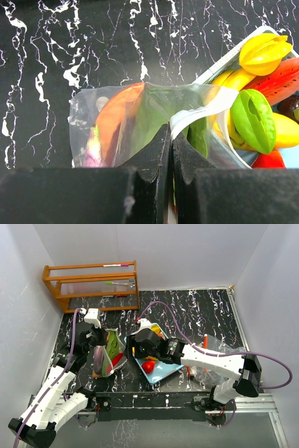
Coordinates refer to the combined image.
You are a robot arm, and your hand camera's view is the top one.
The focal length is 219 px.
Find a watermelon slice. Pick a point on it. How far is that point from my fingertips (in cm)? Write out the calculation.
Where the fingertips would meet: pixel (171, 130), depth: about 14.9 cm
Watermelon slice: pixel (286, 76), depth: about 34.4 cm
Forward = object depth - fingertip depth = 34.4 - 14.9 = 19.5 cm
Right of the fingertips: about 18.1 cm
Down from the fingertips: about -6.1 cm
Straight-line distance = sqrt(forward^2 + right^2 + down^2) = sqrt(19.5^2 + 18.1^2 + (-6.1)^2) = 27.3 cm
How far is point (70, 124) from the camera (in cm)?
35.9
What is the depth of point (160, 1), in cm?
44.5
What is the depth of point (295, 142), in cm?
35.1
